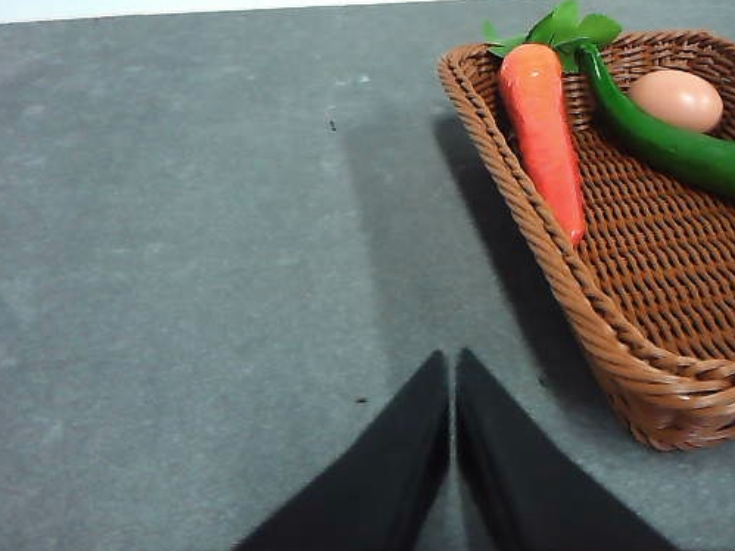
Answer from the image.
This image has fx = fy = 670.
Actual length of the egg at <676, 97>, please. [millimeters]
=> 54 millimeters.
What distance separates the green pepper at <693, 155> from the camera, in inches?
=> 14.7 inches.
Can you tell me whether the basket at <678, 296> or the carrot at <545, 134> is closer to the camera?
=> The basket.
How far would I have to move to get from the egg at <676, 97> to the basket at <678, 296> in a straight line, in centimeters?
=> 15.0 centimeters.
